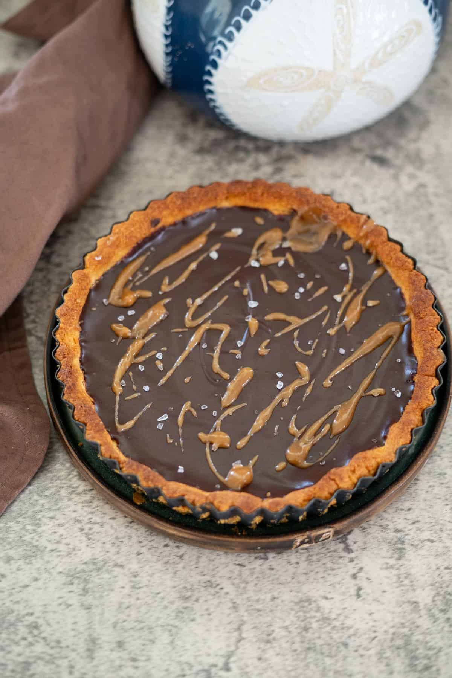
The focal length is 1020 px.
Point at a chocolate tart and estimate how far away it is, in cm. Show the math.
Pixel: (247, 351)
Edge pixels: (57, 345), (442, 356)
Apparent span = √((442 - 57)² + (356 - 345)²) = 385 px
True span ≈ 23.4 cm
Depth = focal length · true span / apparent span = 1020 · 23.4 / 385 = 62.0 cm
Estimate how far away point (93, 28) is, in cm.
71.0
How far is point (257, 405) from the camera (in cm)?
60.3
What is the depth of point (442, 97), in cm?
79.7
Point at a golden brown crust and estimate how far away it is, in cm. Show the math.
Pixel: (275, 204)
Edge pixels: (58, 312), (440, 350)
Apparent span = √((440 - 58)² + (350 - 312)²) = 384 px
True span ≈ 23.6 cm
Depth = focal length · true span / apparent span = 1020 · 23.6 / 384 = 62.7 cm
